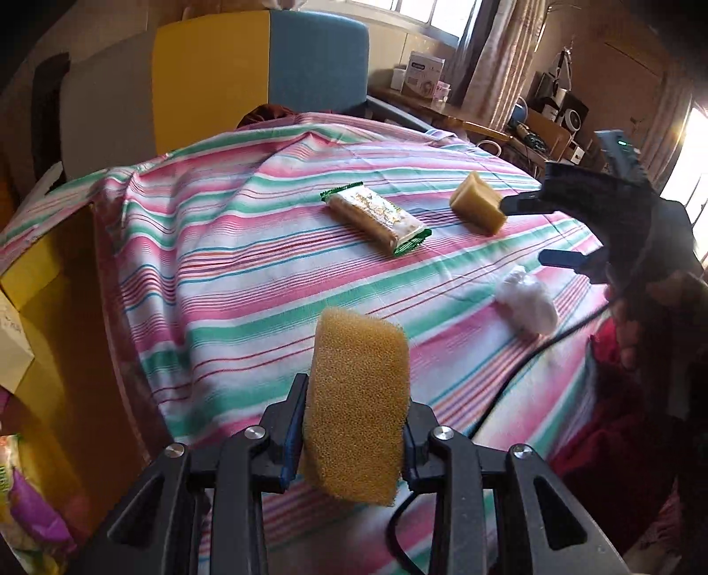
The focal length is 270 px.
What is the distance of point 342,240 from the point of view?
242 mm

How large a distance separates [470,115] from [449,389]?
143.2 cm

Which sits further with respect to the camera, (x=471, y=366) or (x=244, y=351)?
(x=471, y=366)

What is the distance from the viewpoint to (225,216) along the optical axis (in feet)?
0.723

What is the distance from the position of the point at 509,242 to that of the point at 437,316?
20.1 cm

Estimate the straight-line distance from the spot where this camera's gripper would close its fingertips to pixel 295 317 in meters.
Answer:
0.069

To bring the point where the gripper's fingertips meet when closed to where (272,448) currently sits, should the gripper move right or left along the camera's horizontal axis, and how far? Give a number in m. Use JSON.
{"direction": "left", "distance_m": 0.021}

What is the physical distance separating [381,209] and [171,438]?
0.258 metres

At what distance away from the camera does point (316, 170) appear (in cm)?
32.1

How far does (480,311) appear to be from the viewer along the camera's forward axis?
0.722 feet

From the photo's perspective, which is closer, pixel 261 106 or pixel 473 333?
pixel 473 333

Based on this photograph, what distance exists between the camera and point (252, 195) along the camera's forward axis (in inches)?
9.88

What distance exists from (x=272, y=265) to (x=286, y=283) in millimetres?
23

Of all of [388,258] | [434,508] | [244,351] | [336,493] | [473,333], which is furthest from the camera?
[388,258]

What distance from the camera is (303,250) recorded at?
22.3 cm

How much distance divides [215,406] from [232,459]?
0.077 metres

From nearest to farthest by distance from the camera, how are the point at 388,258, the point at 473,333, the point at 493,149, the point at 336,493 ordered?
the point at 336,493 < the point at 473,333 < the point at 388,258 < the point at 493,149

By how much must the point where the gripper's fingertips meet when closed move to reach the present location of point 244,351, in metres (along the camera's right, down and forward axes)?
(-0.063, -0.009, 0.026)

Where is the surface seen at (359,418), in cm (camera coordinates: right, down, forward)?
(0.4, 3.6, 8.4)

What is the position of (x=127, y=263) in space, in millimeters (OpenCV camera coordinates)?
(-188, -39, 173)

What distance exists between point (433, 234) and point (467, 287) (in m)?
0.077

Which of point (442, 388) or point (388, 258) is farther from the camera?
point (388, 258)

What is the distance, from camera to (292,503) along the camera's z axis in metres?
0.109

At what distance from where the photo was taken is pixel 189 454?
0.062 meters

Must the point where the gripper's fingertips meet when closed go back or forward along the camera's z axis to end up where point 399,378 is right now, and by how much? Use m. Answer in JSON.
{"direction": "back", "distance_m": 0.040}

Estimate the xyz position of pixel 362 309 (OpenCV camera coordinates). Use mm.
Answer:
(11, 0, 197)

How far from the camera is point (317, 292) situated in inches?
7.85
